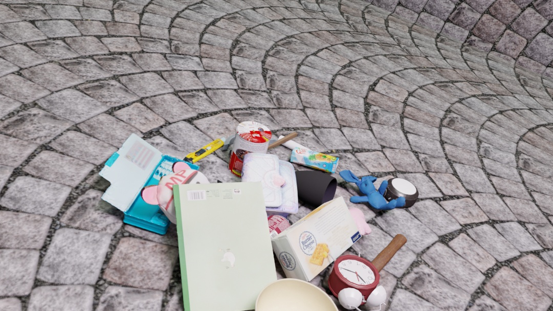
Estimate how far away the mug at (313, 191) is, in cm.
115.0
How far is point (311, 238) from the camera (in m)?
0.95
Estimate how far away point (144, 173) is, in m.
1.00
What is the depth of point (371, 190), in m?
1.16
